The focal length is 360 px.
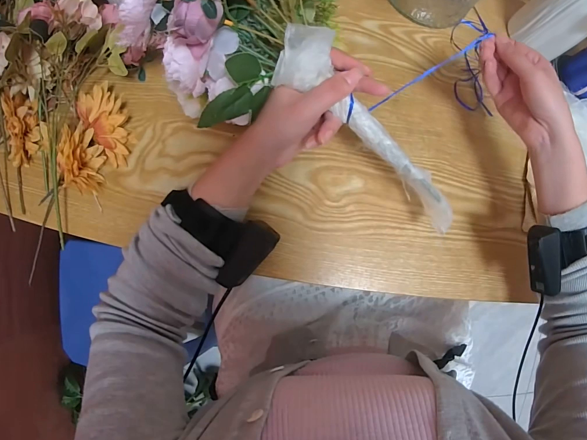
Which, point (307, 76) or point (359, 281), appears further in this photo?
point (359, 281)

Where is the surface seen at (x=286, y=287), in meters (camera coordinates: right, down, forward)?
(-0.012, 0.103, 0.538)

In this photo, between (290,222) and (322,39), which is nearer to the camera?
(322,39)

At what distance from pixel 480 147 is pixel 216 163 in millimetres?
313

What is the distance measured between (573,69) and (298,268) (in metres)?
0.495

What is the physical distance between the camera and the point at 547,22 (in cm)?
32.2

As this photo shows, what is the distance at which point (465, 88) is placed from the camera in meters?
0.393

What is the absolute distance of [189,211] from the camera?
12.40 inches

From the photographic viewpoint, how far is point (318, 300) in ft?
1.750

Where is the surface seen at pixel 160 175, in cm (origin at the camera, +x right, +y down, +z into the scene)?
(-15.0, -4.7, 37.8)

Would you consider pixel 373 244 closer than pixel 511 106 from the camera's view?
No

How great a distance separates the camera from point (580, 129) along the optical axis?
1.232 feet

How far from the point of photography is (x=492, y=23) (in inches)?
15.73

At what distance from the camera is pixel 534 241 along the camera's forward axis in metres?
0.267

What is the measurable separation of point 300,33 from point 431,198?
19.0 cm

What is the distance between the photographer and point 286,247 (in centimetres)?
38.1

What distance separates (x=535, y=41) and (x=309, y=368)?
0.514m

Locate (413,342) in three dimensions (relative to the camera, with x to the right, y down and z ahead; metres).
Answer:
(0.170, 0.181, 0.478)

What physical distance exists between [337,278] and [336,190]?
0.094 meters

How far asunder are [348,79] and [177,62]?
14.3 centimetres

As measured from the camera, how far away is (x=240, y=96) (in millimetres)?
282
